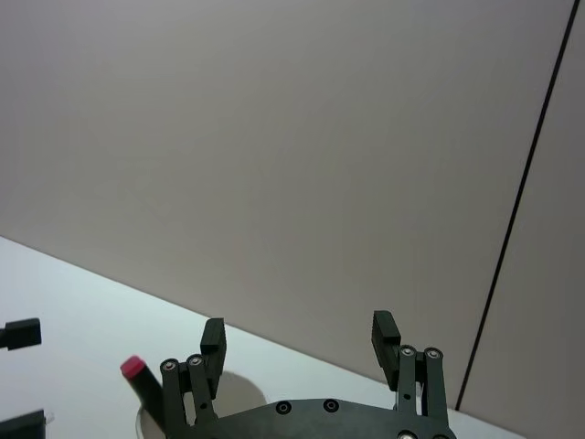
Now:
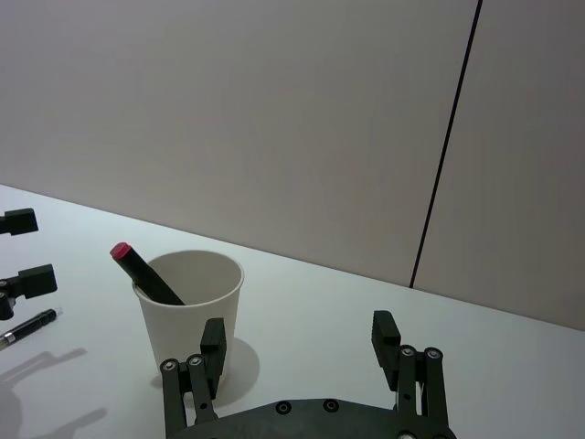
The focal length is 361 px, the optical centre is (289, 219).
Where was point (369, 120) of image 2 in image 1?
[421, 219]
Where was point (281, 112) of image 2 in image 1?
[323, 201]
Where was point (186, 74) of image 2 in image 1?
[225, 155]
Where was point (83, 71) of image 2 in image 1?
[124, 145]
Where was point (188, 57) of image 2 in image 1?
[230, 139]
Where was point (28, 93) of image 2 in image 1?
[68, 161]
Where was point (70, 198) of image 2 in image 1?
[92, 266]
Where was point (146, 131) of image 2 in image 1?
[178, 207]
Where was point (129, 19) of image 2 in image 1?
[175, 99]
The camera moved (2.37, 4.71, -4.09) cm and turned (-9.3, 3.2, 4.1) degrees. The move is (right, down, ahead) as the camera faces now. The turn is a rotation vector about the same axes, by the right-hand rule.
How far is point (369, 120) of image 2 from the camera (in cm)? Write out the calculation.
Same point in image 1: (421, 219)
Lens distortion: small
Corrected for the turn = (421, 219) rotated by (9.3, -3.2, -4.1) degrees = (398, 152)
Parallax in y = 152 - 120 = 32 px
Pixels from centre = 152 - 219 = -67 px
Depth = (focal length * move down - pixels from centre * move ahead) / parallax = (361 * 4.71 - (-67) * (-4.09)) / 32 = (1700.31 - 274.03) / 32 = 1426.28 / 32 = 44.6 cm
